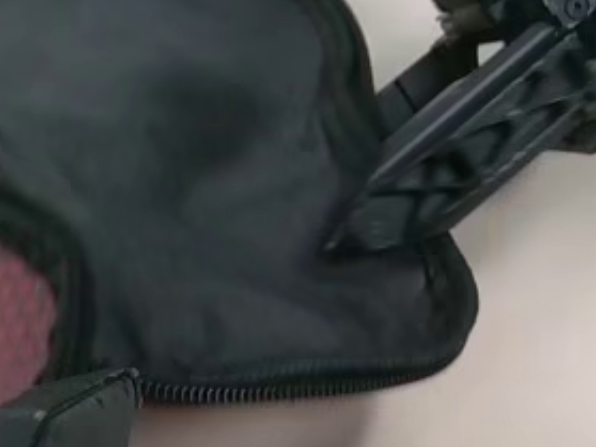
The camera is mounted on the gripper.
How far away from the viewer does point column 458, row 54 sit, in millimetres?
approximately 239 mm
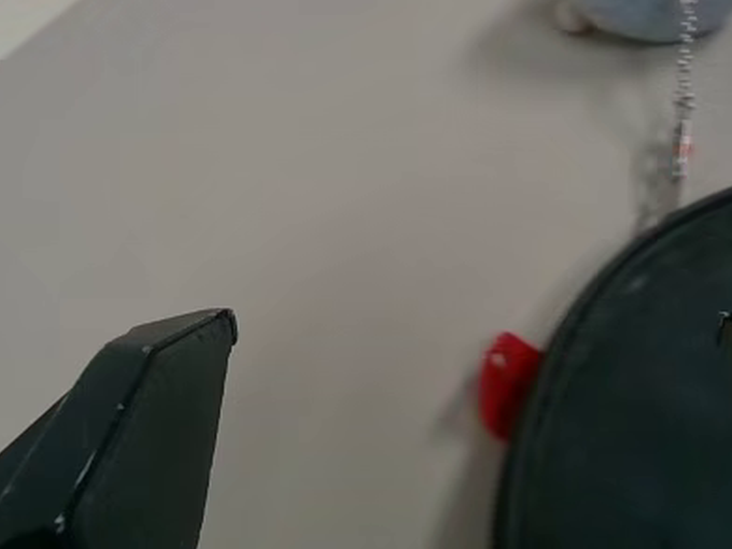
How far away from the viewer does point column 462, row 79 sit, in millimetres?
approximately 248 mm
